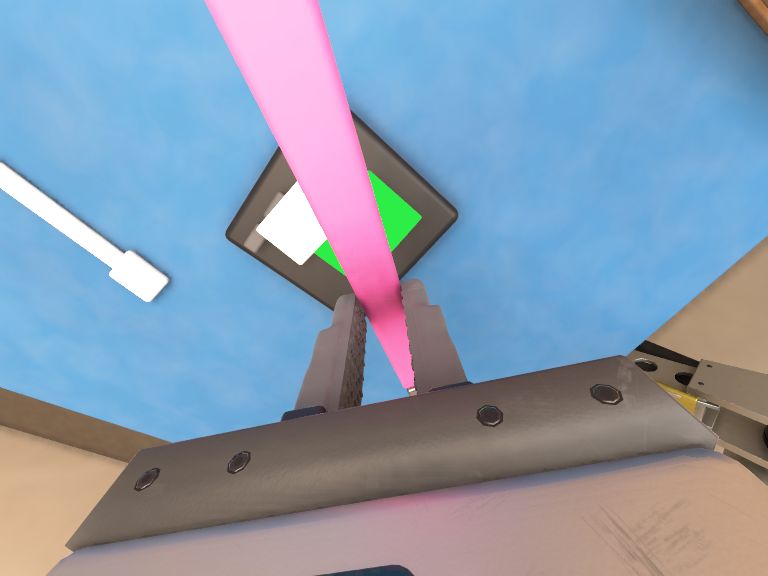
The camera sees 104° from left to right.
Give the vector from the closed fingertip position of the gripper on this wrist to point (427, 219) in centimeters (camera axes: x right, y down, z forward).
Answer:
(4.0, -7.0, 11.8)

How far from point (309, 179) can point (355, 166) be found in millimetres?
14

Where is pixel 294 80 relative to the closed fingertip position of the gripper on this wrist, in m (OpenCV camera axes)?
(-0.021, -0.057, -0.082)

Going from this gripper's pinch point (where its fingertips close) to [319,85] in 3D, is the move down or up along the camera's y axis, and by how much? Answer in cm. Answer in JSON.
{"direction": "up", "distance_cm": 5.7}

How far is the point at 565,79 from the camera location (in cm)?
24.1

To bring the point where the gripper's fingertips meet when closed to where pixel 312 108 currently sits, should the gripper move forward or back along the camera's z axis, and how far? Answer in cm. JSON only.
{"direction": "back", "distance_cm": 7.7}

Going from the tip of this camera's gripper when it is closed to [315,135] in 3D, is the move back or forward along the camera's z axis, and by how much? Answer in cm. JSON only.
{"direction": "back", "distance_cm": 7.2}

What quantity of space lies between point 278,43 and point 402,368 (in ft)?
0.622

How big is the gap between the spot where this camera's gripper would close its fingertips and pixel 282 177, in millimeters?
167

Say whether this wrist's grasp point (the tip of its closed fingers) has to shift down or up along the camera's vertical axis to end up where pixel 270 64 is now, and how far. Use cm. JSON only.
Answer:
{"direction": "up", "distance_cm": 5.8}

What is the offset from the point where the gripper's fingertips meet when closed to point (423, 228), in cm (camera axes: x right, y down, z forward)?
(3.7, -6.3, 12.2)

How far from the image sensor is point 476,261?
30.8cm

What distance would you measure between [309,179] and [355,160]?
1.5 centimetres

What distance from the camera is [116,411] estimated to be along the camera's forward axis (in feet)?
1.292

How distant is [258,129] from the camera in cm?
25.3

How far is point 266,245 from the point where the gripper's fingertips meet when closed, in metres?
0.174

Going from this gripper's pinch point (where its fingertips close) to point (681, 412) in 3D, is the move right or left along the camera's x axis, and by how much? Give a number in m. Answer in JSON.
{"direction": "right", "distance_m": 0.048}

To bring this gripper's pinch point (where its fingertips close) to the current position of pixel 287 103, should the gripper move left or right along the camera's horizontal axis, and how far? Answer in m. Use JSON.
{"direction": "left", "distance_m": 0.023}

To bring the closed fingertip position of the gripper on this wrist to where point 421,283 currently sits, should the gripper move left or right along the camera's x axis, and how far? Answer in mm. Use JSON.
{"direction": "right", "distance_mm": 18}

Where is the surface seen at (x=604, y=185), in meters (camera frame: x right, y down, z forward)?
(0.205, -0.095, 0.277)
